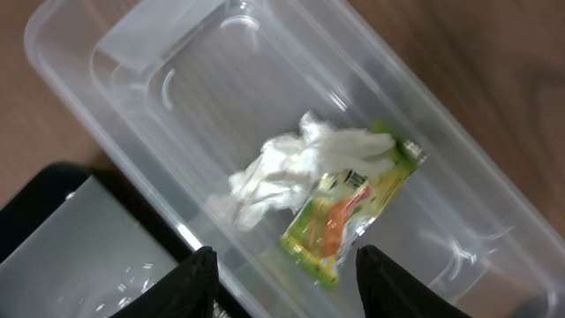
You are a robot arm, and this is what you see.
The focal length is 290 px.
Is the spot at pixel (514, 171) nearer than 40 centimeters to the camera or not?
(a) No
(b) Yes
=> b
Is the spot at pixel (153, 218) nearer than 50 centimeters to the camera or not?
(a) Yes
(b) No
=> a
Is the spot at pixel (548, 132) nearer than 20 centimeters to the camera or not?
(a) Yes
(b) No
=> b
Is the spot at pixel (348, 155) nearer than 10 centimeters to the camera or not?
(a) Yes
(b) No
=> b
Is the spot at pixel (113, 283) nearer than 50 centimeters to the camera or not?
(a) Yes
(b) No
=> a
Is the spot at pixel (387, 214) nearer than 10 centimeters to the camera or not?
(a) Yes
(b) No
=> b
